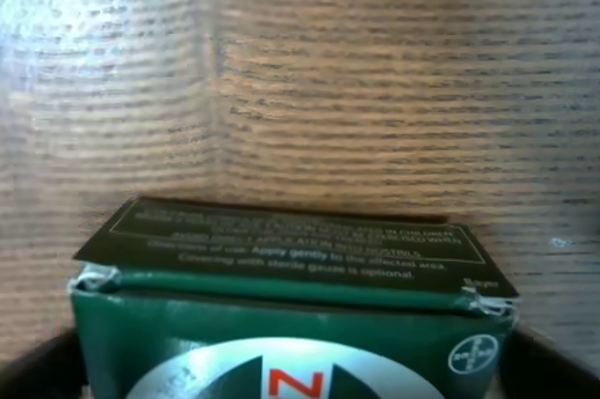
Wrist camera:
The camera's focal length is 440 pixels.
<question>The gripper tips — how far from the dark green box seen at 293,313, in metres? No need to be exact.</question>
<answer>Around 0.04 m, I'd say.</answer>
